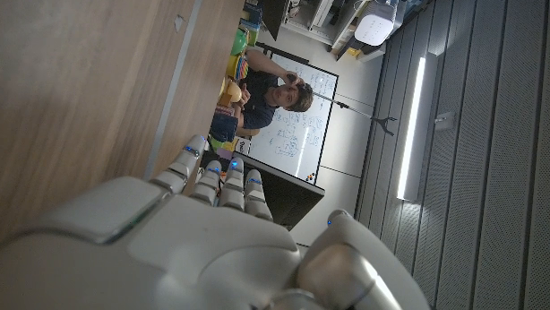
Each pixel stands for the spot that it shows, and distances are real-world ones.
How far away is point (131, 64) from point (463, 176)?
1783mm

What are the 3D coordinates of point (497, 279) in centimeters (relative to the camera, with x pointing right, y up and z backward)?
(115.8, -60.3, -103.7)

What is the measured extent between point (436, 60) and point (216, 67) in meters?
2.048

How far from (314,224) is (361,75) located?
1773 millimetres

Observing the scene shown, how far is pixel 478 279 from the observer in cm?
110.8

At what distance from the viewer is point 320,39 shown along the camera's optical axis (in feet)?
7.998

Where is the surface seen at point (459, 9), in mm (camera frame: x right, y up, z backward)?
(1476, 1077, -1650)

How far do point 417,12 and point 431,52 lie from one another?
588 millimetres

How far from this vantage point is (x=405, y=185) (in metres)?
1.604

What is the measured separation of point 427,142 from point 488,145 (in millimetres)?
397

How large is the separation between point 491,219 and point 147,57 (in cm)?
168.2

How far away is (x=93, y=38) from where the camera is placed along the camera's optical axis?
129 millimetres

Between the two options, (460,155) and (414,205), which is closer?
(460,155)

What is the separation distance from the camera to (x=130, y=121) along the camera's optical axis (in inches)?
7.30

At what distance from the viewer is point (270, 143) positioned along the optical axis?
1962 mm

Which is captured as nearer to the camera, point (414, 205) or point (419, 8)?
point (414, 205)

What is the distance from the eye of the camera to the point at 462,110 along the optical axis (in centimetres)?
142.4

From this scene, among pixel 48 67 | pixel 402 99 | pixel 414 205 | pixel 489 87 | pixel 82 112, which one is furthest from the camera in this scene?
pixel 402 99

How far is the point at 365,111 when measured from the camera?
8.081ft

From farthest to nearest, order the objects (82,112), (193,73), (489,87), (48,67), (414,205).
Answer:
(414,205), (489,87), (193,73), (82,112), (48,67)

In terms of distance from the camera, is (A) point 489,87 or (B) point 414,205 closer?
(A) point 489,87

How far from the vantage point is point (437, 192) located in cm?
144.8

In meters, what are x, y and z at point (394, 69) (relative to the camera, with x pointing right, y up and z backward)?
(1.301, 0.858, -2.210)
